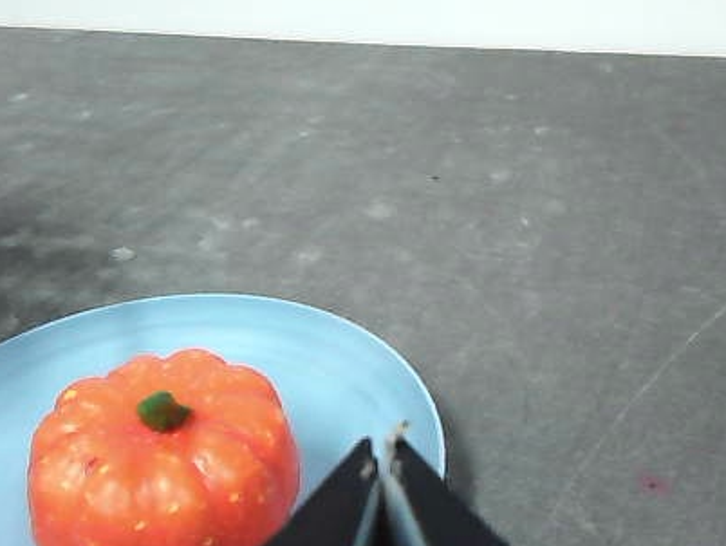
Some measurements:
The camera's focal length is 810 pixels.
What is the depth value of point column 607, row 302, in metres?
0.382 metres.
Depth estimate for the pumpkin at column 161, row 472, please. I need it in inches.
Its depth is about 8.8 inches.
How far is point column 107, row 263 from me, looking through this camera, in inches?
Somewhere near 17.2 inches.
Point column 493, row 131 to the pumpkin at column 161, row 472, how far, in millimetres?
Somewhere around 410 millimetres.
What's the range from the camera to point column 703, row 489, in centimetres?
Estimated at 28.1 centimetres.
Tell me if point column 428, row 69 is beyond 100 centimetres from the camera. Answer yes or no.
No.
